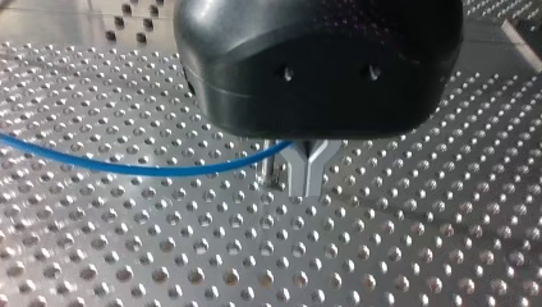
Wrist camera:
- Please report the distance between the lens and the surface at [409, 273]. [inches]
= 9.3
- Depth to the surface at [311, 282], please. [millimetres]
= 226
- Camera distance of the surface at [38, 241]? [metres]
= 0.231
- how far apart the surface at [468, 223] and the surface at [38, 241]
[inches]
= 10.7
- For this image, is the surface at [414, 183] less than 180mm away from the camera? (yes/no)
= no
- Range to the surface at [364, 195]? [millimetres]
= 275
